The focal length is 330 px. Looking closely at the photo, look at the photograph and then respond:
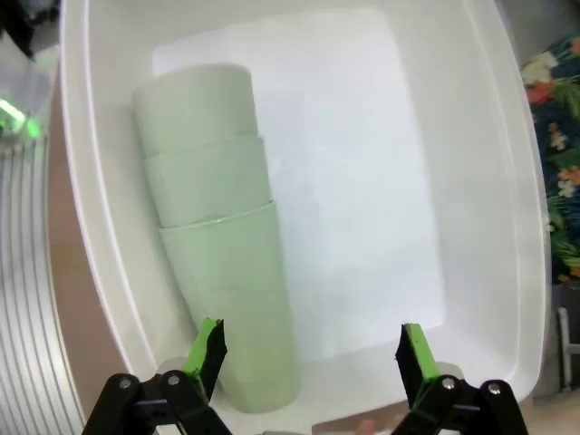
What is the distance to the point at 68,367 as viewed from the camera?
0.425m

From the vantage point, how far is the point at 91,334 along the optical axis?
0.319 metres

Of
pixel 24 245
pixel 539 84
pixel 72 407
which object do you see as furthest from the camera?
pixel 24 245

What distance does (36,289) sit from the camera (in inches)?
17.48

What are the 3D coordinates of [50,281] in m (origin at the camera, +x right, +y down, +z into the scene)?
(-0.414, 0.096, 0.452)

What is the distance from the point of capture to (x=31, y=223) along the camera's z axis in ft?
1.524

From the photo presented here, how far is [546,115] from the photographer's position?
378 millimetres

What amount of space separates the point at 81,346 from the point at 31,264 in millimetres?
265

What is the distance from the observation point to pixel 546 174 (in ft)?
1.341

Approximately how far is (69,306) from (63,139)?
224mm

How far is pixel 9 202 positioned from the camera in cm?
46.3

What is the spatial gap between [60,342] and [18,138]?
1.327 ft

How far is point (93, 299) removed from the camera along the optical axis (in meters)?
0.328

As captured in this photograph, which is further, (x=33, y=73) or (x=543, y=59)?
(x=33, y=73)

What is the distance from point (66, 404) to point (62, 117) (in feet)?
1.545

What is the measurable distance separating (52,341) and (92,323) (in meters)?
0.225

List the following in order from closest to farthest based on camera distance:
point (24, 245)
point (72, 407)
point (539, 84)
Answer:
point (539, 84), point (72, 407), point (24, 245)

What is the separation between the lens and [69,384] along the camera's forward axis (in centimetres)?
41.9

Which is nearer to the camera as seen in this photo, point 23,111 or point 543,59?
point 543,59

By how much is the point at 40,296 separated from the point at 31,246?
0.092 m

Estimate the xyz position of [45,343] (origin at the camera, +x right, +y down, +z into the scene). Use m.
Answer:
(-0.424, 0.203, 0.427)

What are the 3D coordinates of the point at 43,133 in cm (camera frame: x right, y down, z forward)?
(-48.3, -18.0, 49.1)
